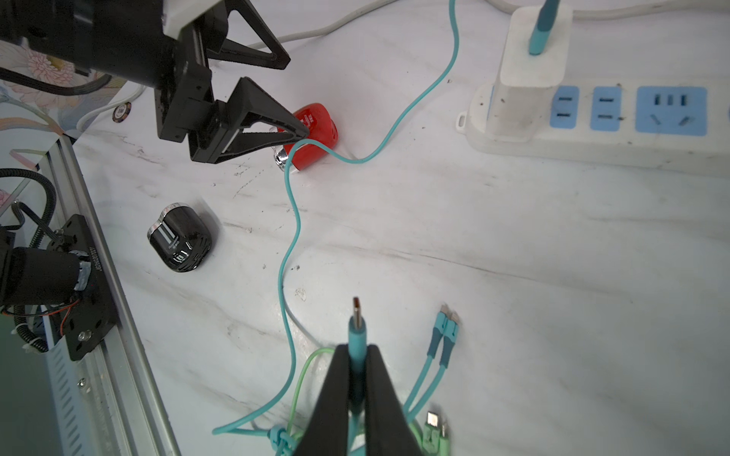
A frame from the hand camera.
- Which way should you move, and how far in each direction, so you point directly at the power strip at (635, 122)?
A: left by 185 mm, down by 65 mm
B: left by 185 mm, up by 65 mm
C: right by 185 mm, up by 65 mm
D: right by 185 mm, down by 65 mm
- C
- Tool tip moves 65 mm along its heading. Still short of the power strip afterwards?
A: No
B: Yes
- B
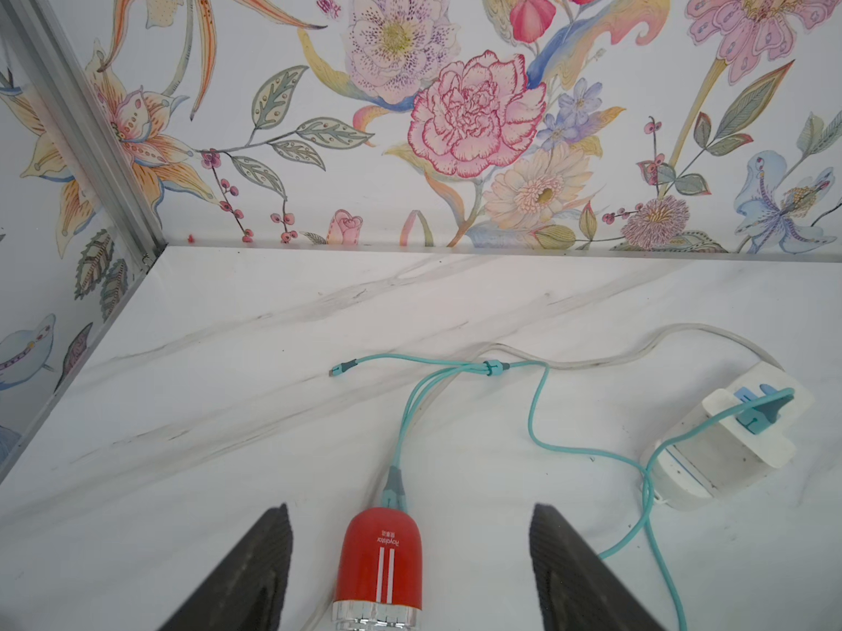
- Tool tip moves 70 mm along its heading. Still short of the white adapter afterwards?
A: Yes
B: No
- A
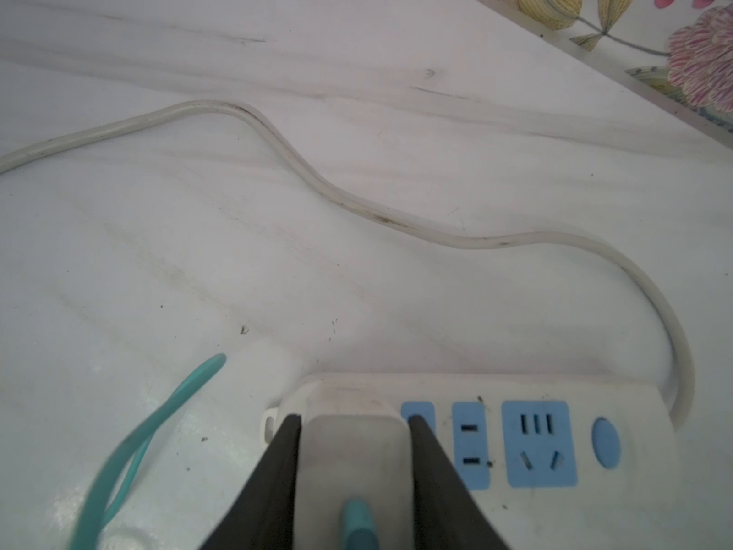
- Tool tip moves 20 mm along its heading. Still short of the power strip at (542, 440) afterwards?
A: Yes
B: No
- A
